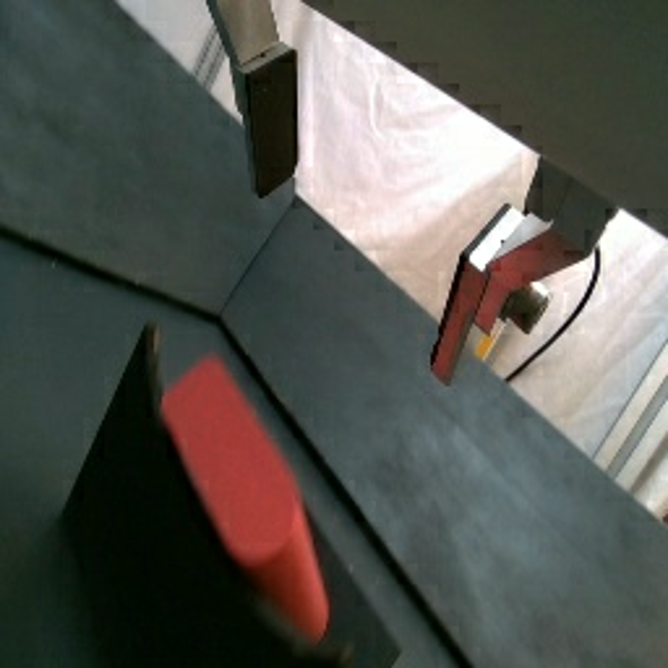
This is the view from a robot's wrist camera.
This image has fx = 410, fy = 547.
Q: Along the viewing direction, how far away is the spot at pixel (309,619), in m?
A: 0.165 m
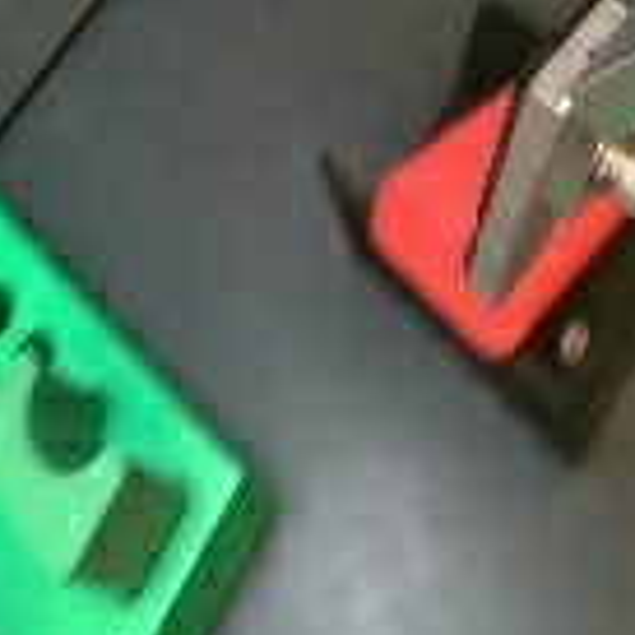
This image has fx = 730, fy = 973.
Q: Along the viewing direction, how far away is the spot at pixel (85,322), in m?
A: 0.319 m
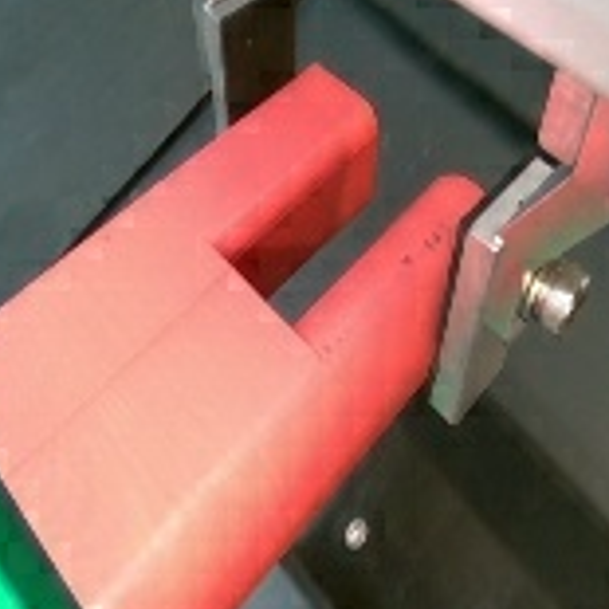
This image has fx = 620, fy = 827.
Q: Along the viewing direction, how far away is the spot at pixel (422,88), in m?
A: 0.391 m
